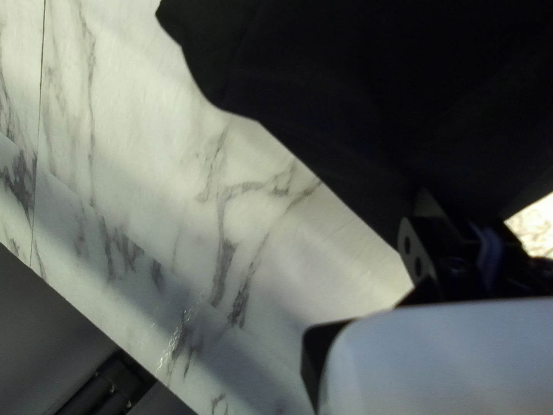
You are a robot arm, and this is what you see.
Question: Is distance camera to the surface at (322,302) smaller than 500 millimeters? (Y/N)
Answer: Y

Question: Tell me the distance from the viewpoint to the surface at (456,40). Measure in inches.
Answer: Maybe 6.0 inches.

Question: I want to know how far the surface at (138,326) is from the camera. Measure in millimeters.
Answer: 386 millimeters from the camera.

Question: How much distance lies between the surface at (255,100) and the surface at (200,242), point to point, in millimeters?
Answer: My estimate is 127 millimeters.

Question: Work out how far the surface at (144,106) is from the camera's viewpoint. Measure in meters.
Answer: I'd say 0.258 meters.

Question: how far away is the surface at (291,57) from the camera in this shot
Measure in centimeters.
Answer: That's 18.1 centimeters.

